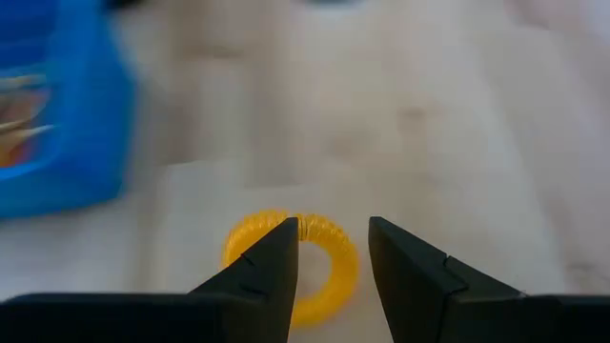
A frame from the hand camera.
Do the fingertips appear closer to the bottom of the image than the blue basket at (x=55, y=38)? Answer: Yes.
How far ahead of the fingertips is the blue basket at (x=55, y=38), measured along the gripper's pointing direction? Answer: The approach-axis offset between the TCP and the blue basket at (x=55, y=38) is 8.9cm.
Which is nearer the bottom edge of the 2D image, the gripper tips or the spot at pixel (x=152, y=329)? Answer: The spot at pixel (x=152, y=329) is nearer the bottom of the 2D image than the gripper tips.
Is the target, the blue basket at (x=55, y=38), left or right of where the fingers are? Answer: Relative to the end effector, the blue basket at (x=55, y=38) falls on the left.
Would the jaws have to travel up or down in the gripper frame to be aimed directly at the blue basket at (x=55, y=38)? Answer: To aim directly at the blue basket at (x=55, y=38), the end effector must shift, in its own frame, up.
